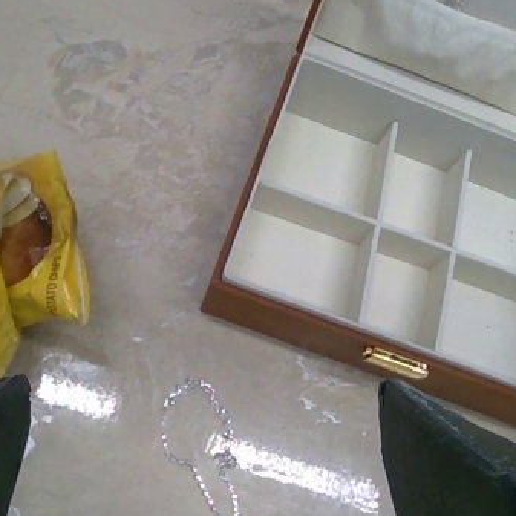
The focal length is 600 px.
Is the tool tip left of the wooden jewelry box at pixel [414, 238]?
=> yes
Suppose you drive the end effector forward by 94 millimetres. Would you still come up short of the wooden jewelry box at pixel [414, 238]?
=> yes
